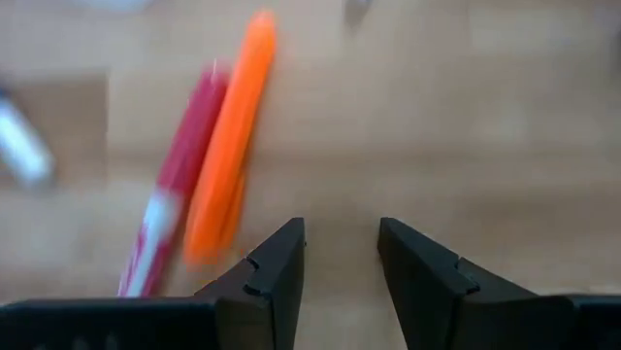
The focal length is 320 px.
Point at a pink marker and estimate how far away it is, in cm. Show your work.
Location: (169, 202)
Edges: (158, 177), (193, 190)
Size in pixels = √((193 − 158)² + (190 − 177)²) = 37 px
Actual size ≈ 1.3 cm
Distance = focal length × actual size ÷ size in pixels = 320 × 1.3 ÷ 37 = 11.2 cm
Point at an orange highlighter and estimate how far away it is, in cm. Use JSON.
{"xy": [214, 213], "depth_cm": 10.3}
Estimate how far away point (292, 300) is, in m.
0.08
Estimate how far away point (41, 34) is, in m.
0.12
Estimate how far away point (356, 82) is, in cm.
11.7
